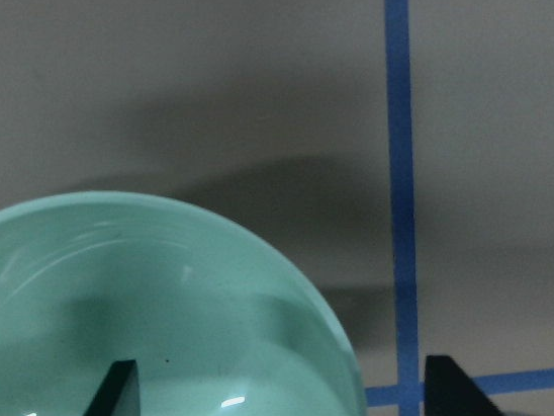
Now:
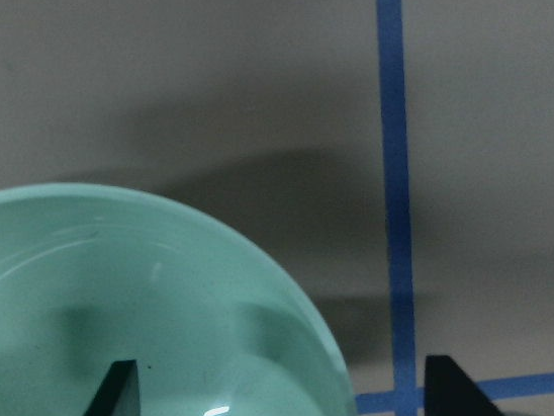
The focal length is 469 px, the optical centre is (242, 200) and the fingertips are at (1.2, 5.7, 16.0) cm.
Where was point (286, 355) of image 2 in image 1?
[300, 346]
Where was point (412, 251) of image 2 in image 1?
[416, 247]
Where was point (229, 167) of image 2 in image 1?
[241, 171]
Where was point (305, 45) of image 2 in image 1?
[313, 45]
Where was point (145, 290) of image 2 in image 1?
[165, 287]
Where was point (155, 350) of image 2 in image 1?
[172, 344]
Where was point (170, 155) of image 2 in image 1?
[184, 159]
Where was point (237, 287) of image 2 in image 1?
[248, 284]
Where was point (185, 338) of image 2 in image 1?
[199, 332]
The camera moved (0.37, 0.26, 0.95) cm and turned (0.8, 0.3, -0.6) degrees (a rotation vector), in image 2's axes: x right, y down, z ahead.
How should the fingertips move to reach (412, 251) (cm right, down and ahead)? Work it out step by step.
Match in image 1: (416, 247)
Lens distortion: small
Corrected for the turn = (416, 247) rotated by (-0.8, -0.3, 0.6) degrees = (413, 255)
Shift in y = 255 − 251 = 4 px, too small to triangulate
Estimated depth ≈ 19.2 cm
Right of the camera = (x − centre x) × depth ÷ focal length = (412 − 242) × 19.2 ÷ 469 = 7.0 cm
Down from the camera = (y − centre y) × depth ÷ focal length = (251 − 200) × 19.2 ÷ 469 = 2.1 cm
From the fingertips = (right, down, depth) − fingertips = (7.0, 2.1, 19.2) − (1.2, 5.7, 16.0) = (5.8, -3.6, 3.2) cm
Is that point where the fingertips would close? no
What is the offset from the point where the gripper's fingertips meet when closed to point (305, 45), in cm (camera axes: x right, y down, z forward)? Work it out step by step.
Match in image 1: (313, 45)
Lens distortion: small
Corrected for the turn = (313, 45) rotated by (-0.8, -0.3, 0.6) degrees = (312, 53)
Shift in y = 53 − 45 = 8 px, too small to triangulate
Estimated depth ≈ 17.8 cm
Right of the camera = (x − centre x) × depth ÷ focal length = (305 − 242) × 17.8 ÷ 469 = 2.4 cm
Down from the camera = (y − centre y) × depth ÷ focal length = (45 − 200) × 17.8 ÷ 469 = -5.9 cm
From the fingertips = (right, down, depth) − fingertips = (2.4, -5.9, 17.8) − (1.2, 5.7, 16.0) = (1.2, -11.6, 1.8) cm
Is that point where the fingertips would close? no
